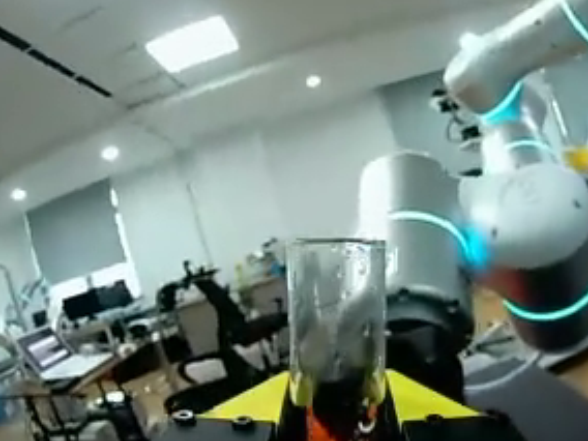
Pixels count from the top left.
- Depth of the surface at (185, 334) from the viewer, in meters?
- Estimated at 3.73 metres.
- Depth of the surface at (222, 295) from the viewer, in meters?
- Estimated at 2.87 metres.
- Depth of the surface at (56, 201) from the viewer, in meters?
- Estimated at 5.46 metres.
